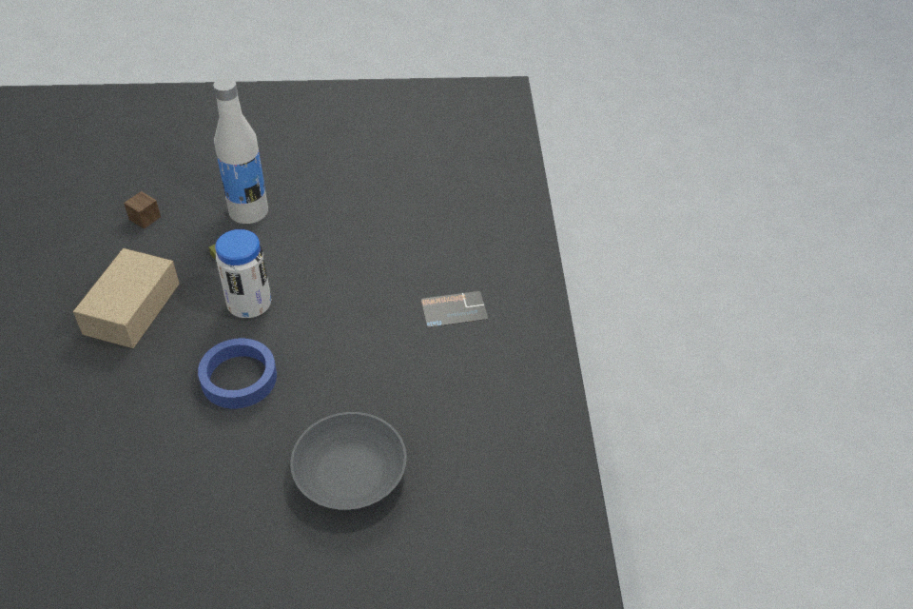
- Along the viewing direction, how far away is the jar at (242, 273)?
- approximately 129 cm
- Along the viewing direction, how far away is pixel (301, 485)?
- approximately 114 cm
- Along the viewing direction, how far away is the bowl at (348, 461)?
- approximately 120 cm
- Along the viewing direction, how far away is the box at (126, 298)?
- approximately 131 cm
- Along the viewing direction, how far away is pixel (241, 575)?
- approximately 110 cm
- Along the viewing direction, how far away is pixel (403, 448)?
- approximately 118 cm
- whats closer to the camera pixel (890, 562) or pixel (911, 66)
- pixel (890, 562)
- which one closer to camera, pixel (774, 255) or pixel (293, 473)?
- pixel (293, 473)
